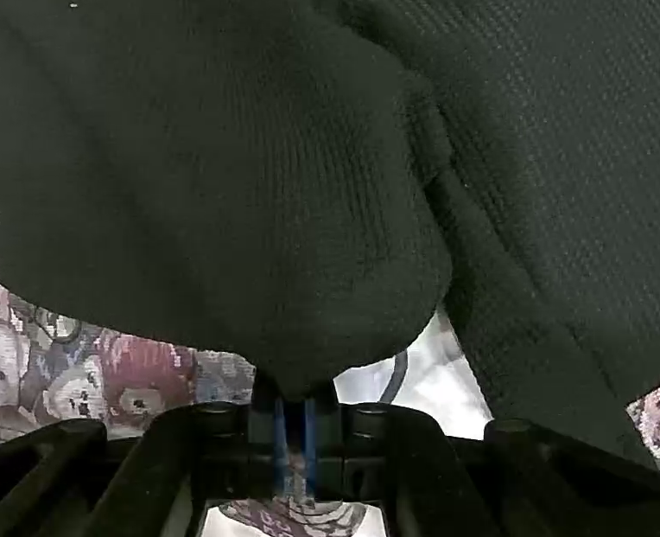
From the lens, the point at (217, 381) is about 6.5 inches away.
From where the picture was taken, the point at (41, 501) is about 2.6 inches away.
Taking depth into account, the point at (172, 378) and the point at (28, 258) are 2.2 inches apart.
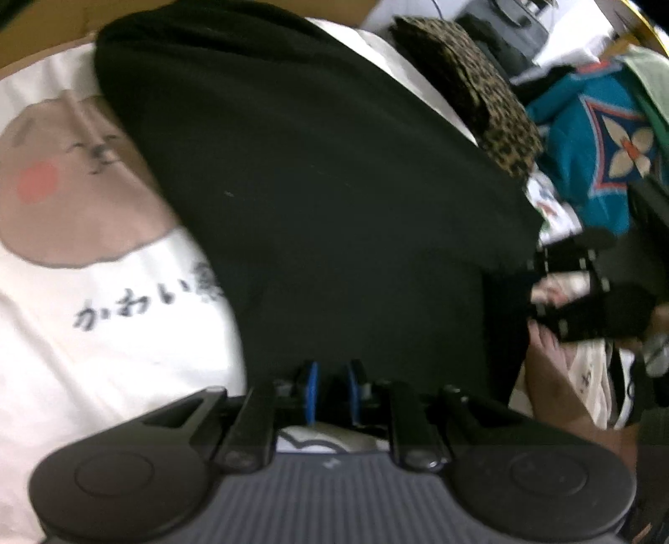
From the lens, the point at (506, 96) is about 15.4 inches away.
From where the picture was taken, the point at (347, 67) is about 10.8 inches away.
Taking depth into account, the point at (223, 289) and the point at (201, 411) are 4.6 inches apart.
